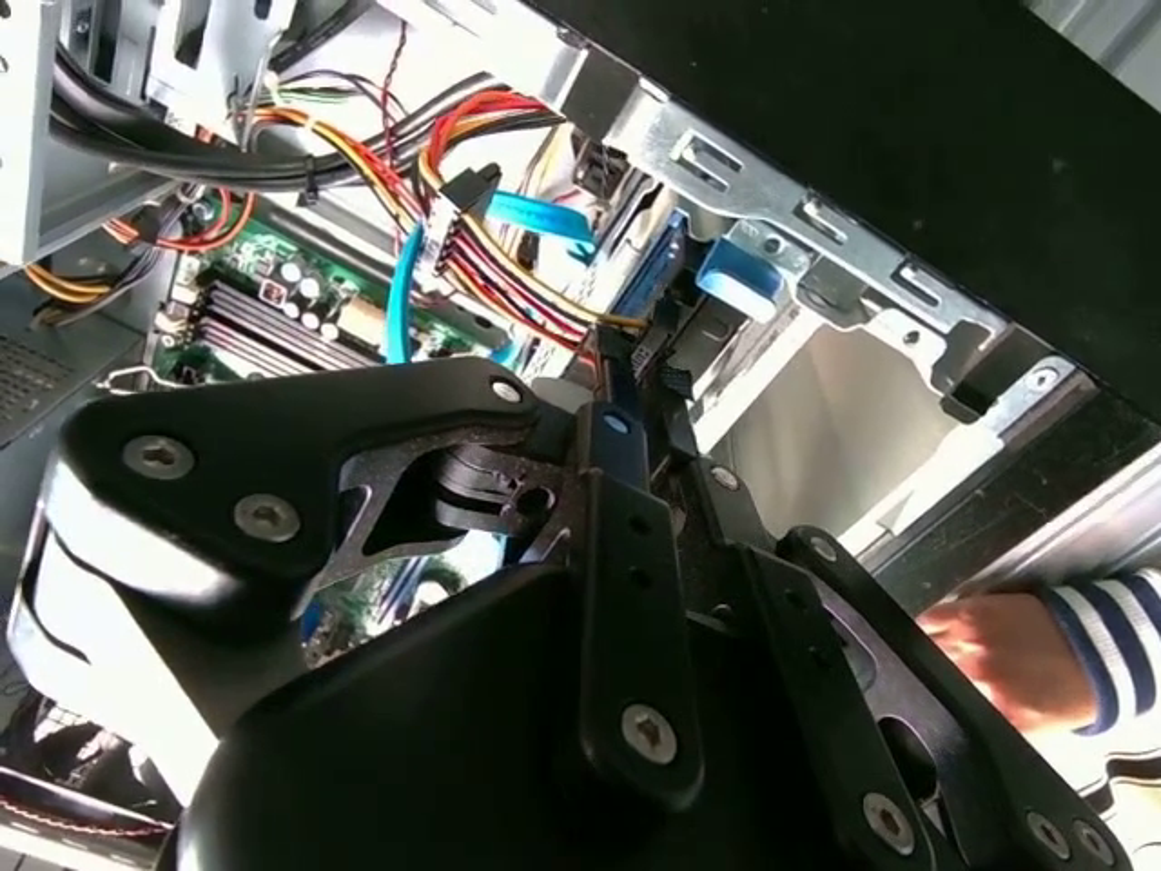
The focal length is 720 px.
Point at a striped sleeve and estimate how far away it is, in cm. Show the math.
Pixel: (1111, 617)
Opposite edges: (1100, 582), (1128, 719)
Size in pixels = sqrt((1128 - 1100)**2 + (719 - 582)**2) = 140 px
True size ~ 6.8 cm
Distance from the camera = focal length * true size / size in pixels = 720 * 6.8 / 140 = 35.0 cm
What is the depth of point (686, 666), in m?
0.073
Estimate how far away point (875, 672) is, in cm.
10.2
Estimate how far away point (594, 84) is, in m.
0.120
